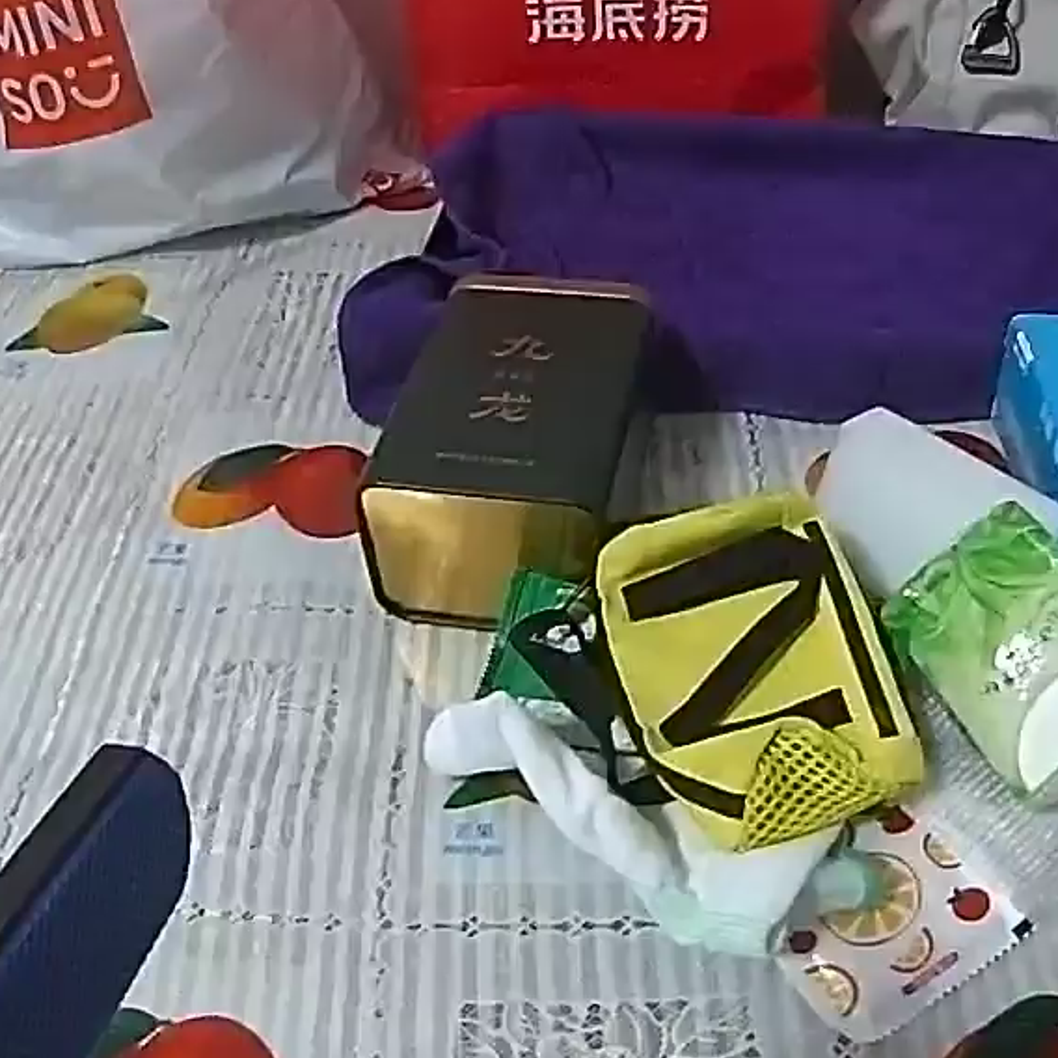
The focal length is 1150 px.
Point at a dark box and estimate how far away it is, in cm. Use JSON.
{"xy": [505, 442], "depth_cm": 35.2}
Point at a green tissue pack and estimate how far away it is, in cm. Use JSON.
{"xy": [1036, 665], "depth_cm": 29.6}
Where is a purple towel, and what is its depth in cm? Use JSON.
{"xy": [785, 265], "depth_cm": 54.7}
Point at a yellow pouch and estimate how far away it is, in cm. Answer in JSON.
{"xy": [757, 665], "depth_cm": 31.5}
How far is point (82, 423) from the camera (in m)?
0.454
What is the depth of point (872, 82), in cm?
68.3
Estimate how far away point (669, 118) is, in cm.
60.1
